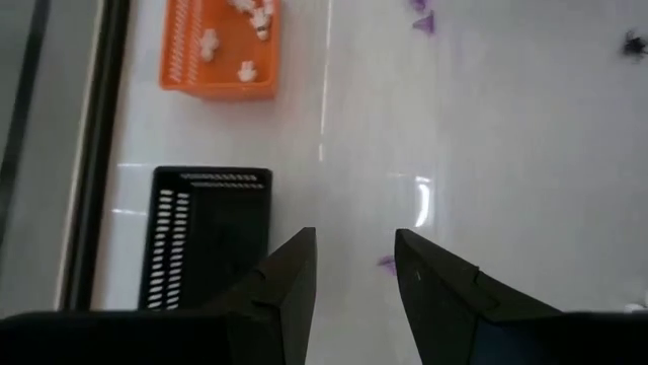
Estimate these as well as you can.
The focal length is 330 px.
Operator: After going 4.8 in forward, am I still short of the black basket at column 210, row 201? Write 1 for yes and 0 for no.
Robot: 1
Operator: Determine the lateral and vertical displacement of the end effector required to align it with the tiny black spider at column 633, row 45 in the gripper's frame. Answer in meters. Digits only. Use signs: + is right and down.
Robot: 0.300, -0.077
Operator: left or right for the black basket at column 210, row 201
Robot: left
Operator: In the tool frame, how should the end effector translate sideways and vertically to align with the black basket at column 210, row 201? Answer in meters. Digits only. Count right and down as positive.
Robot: -0.133, 0.077
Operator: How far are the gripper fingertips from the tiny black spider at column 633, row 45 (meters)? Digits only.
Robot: 0.408
